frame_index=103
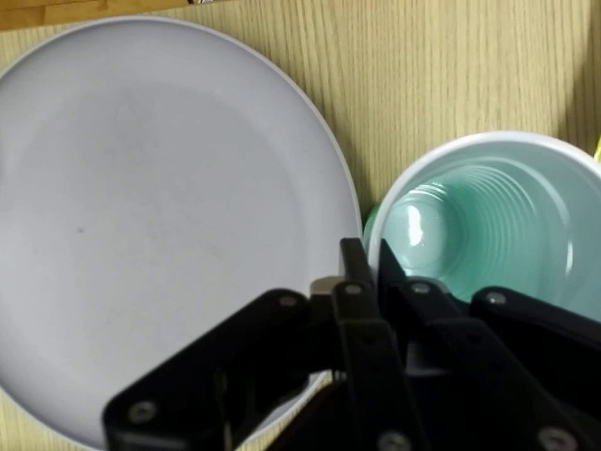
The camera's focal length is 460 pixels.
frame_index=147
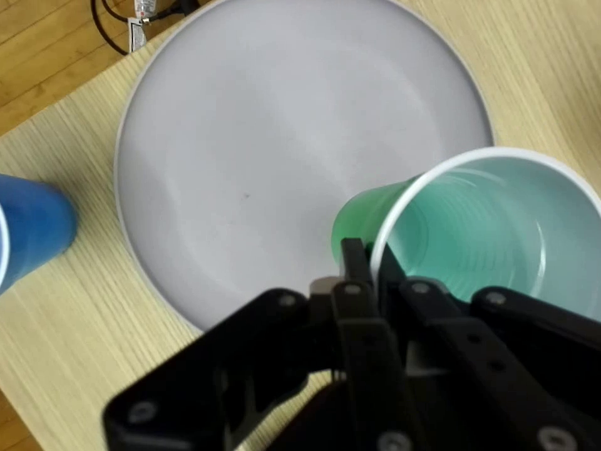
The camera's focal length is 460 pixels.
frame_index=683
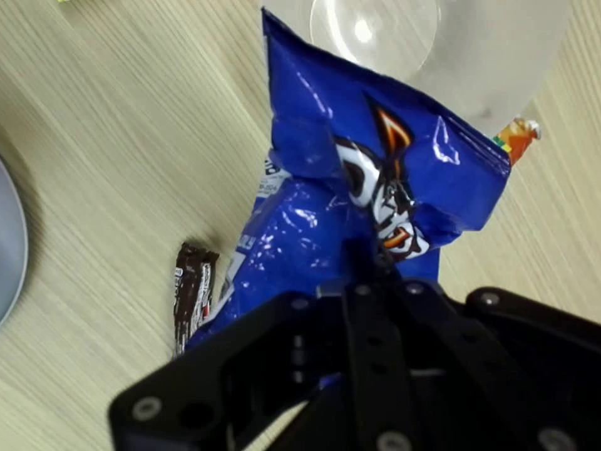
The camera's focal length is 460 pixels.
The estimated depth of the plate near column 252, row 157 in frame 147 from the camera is 327 millimetres.
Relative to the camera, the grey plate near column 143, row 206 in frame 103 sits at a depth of 278 millimetres.
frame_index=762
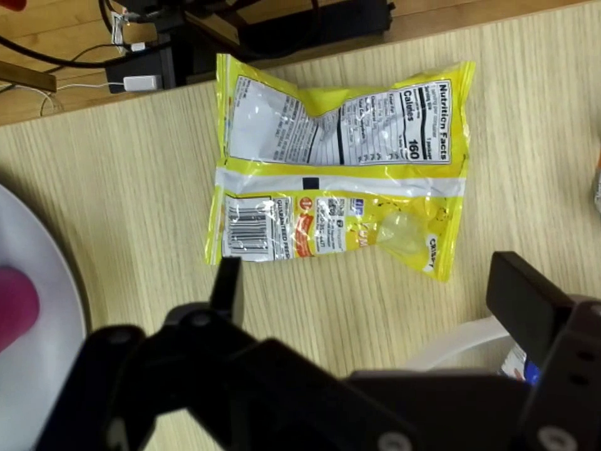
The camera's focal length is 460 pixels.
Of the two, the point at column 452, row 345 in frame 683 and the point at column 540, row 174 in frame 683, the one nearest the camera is the point at column 452, row 345 in frame 683.
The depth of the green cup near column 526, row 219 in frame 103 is 208 millimetres.
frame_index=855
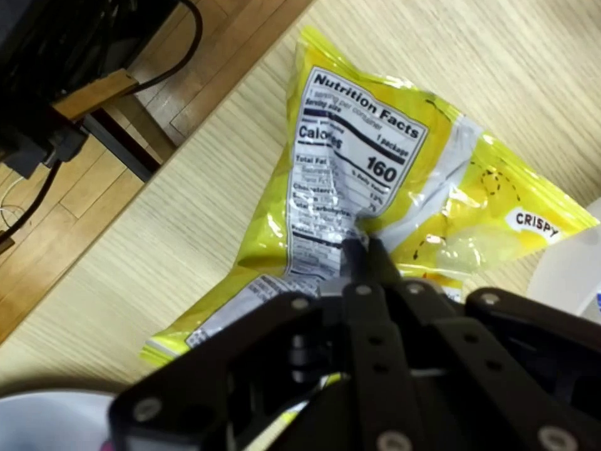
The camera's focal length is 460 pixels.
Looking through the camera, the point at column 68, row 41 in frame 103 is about 266 millimetres away.
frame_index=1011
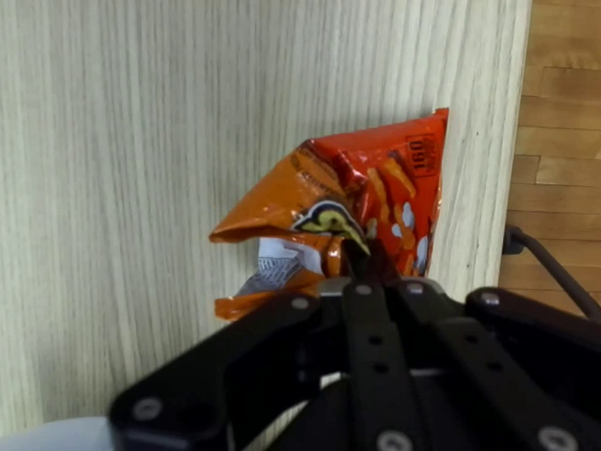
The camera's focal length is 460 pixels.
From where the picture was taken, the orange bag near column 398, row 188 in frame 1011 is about 168 millimetres away.
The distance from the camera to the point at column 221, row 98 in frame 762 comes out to 276 millimetres.
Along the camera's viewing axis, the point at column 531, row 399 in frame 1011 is 80 millimetres out.
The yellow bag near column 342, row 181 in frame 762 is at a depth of 271 millimetres.
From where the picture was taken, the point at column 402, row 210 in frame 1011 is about 169 millimetres away.
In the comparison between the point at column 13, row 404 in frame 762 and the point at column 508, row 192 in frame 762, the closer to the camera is the point at column 508, row 192 in frame 762.
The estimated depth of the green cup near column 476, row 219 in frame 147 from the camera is 238 millimetres.
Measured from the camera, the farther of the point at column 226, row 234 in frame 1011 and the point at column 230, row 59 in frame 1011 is the point at column 230, row 59 in frame 1011.
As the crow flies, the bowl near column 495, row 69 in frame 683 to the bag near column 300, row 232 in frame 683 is 301 millimetres.
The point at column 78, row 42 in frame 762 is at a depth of 1033 millimetres.
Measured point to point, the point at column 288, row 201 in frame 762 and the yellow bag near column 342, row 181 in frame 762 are 34 millimetres apart.
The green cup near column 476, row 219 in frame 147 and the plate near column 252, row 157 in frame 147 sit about 160 millimetres from each other.
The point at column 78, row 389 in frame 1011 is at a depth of 223 millimetres.
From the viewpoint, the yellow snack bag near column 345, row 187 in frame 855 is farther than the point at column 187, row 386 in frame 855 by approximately 77 millimetres.
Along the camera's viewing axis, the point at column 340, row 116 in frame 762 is 274 millimetres out.
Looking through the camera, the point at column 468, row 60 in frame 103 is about 256 millimetres away.
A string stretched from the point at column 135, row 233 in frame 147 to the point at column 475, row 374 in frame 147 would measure 277 millimetres.
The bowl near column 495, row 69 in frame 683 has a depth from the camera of 383 millimetres.
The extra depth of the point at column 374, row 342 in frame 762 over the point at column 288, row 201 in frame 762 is 43 millimetres.
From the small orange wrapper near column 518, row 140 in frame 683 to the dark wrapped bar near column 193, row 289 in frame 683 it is 312 millimetres.
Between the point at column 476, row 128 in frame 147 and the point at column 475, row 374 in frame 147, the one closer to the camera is the point at column 475, row 374 in frame 147.
